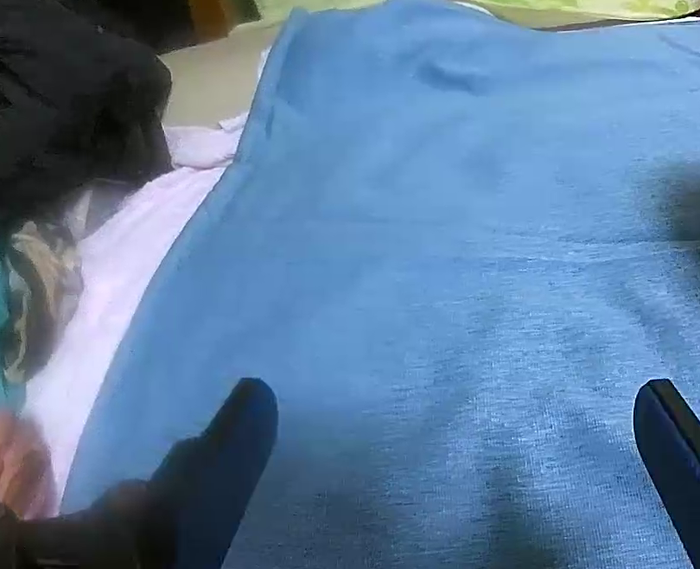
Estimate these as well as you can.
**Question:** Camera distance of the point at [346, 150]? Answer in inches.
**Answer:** 18.6 in.

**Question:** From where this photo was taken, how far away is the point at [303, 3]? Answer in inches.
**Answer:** 36.8 in.

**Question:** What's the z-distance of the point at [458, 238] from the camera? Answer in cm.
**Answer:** 33.0 cm.

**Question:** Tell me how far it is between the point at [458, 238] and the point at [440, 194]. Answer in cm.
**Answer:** 5.9 cm.

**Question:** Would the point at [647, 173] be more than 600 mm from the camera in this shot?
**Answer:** No.

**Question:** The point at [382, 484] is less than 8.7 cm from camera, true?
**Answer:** No.

